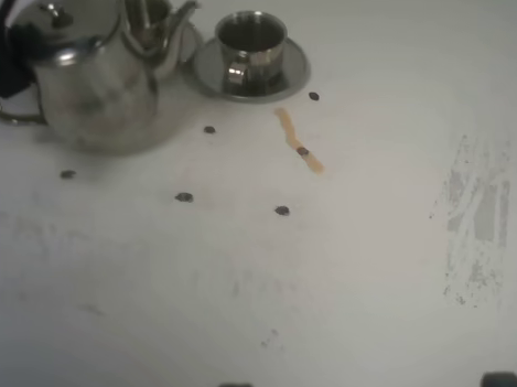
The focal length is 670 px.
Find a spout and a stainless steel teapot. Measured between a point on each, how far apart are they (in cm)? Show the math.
Spout: at (168, 56), depth ≈ 57.2 cm
Stainless steel teapot: at (97, 81), depth ≈ 43.6 cm
Difference across the image ≈ 5.4 cm
Depth difference = 57.2 - 43.6 = 13.6 cm
Distance = sqrt(difference across the image^2 + depth difference^2) = sqrt(5.4^2 + 13.6^2) = 14.6 cm
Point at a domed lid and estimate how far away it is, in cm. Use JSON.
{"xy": [69, 22], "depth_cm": 42.3}
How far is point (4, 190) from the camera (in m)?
0.485
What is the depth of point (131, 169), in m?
0.507
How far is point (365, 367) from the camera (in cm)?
41.6
